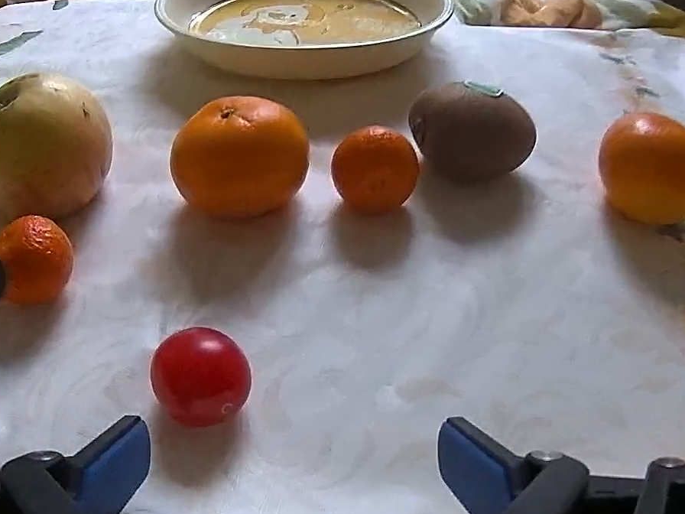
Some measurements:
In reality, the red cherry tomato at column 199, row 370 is 3.0cm wide.
